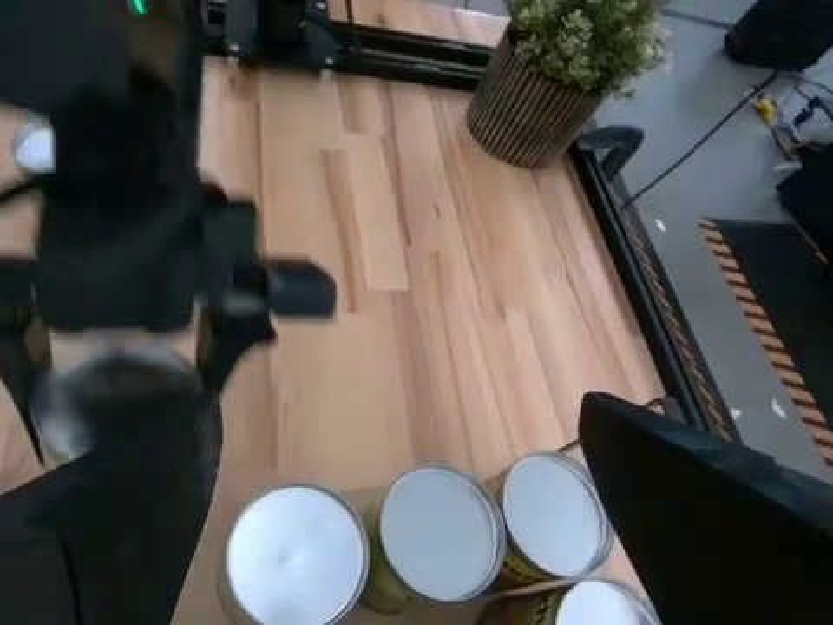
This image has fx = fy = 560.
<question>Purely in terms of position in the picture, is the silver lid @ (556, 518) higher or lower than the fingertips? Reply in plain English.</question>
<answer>The silver lid @ (556, 518) is lower in the picture.</answer>
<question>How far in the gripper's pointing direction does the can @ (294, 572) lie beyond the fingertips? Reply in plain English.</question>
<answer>Looking down the gripper's axis, the fingertips are behind the can @ (294, 572) by 0.106m.</answer>
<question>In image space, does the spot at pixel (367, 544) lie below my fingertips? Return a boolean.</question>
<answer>True.</answer>
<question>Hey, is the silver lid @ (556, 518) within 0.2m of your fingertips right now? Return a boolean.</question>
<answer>false</answer>
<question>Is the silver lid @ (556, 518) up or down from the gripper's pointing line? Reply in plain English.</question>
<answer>In gripper coordinates, the vertical direction toward the silver lid @ (556, 518) is down.</answer>
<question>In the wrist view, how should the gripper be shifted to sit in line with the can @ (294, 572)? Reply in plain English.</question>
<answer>The in-plane displacement between the gripper axis and the can @ (294, 572) amounts to 0.040m to the left and 0.147m down.</answer>
